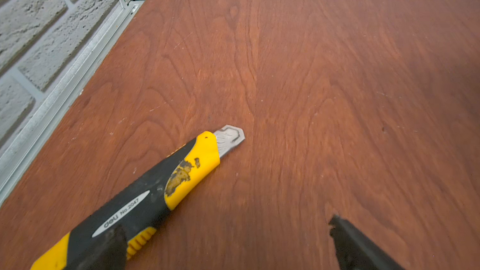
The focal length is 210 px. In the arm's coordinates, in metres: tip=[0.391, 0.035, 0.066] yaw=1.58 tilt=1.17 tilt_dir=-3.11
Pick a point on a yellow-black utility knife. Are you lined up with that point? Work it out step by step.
Yellow-black utility knife: pixel (144, 203)
Spot straight below the gripper: (237, 251)
Gap right in the image ≈ -0.059 m
Gap up in the image ≈ 0.023 m
Image right, in the arm's axes = (cos(yaw), sin(yaw)) = (cos(1.58), sin(1.58)) = (-0.009, 1.000)
Image up, in the arm's axes = (-sin(yaw), cos(yaw)) = (-1.000, -0.009)
Move = gap right × image right + gap up × image up = -0.059 × (-0.009, 1.000) + 0.023 × (-1.000, -0.009) = (-0.022, -0.059) m
Goal = tip + move = (0.391, 0.035) + (-0.022, -0.059) = (0.369, -0.024) m
Length of the move = √((-0.022)² + (-0.059)²) = 0.063 m
Lined up (within 0.02 m)? 0.063 ≥ 0.02, so no
